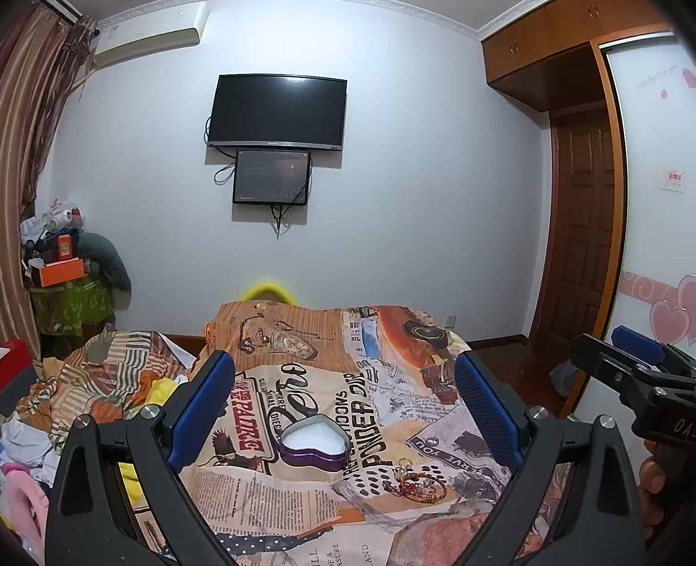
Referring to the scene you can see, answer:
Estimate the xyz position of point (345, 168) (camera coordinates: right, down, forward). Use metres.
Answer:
(-0.014, -0.635, 1.453)

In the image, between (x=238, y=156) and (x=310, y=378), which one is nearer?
(x=310, y=378)

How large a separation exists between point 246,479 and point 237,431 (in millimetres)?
96

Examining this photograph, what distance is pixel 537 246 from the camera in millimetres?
1916

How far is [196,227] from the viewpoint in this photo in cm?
135.0

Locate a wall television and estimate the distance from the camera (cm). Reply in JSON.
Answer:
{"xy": [278, 113], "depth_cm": 123.4}

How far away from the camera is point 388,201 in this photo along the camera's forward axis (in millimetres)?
1556

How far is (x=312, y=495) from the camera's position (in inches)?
10.60

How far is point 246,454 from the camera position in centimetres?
30.7

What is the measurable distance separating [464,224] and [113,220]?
223.0cm

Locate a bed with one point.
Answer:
(299, 519)

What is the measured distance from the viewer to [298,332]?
0.825m

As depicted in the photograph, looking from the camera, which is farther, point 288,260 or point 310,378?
point 288,260

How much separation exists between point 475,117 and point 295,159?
4.184 feet

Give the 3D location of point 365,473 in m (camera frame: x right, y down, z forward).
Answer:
(0.022, 0.241, 0.293)

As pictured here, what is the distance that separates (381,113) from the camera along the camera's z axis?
1408mm

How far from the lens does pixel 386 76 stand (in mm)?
1350

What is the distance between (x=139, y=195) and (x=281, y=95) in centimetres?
97.9

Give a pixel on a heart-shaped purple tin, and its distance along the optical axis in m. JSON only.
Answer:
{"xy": [314, 442], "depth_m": 0.354}

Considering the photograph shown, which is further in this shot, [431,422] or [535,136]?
[535,136]
